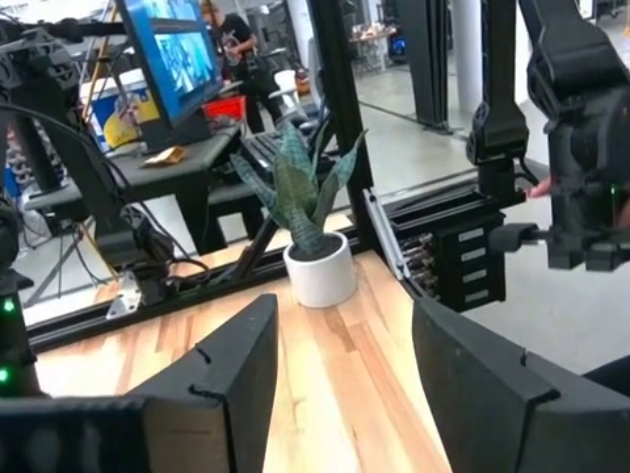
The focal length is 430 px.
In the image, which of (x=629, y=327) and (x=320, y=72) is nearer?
(x=320, y=72)

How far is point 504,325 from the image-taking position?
1.534 metres

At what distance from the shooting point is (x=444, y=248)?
2.346 feet

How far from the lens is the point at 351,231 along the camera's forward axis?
685mm

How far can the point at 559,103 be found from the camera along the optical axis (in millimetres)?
380

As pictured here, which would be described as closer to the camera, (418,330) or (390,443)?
(418,330)

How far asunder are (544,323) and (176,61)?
143.5 cm

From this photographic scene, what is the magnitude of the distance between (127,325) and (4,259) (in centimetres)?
31.3

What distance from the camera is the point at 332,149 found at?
24.97 inches

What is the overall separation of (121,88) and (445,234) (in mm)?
908

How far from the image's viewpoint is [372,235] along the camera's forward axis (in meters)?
0.674

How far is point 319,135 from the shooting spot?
599mm

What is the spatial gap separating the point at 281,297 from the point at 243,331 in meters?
0.567

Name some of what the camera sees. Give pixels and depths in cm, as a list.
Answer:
- plant (314, 225): 54.4 cm

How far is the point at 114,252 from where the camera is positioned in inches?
24.19

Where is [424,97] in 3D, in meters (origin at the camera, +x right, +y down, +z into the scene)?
(0.930, -1.175, 3.615)

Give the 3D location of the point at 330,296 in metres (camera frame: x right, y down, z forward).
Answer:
(0.021, 0.082, 0.583)

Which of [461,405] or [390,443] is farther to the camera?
[390,443]
